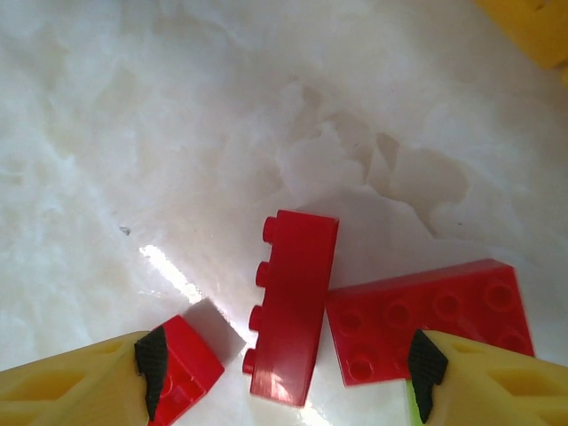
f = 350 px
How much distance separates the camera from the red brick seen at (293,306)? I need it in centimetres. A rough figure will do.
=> 11 centimetres
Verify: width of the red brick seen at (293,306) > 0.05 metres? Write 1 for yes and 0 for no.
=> 0
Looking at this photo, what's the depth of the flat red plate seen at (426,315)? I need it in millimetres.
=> 117 millimetres
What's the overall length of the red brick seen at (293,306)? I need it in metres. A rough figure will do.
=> 0.06 metres
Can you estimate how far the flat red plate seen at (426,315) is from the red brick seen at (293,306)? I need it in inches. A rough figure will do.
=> 2 inches
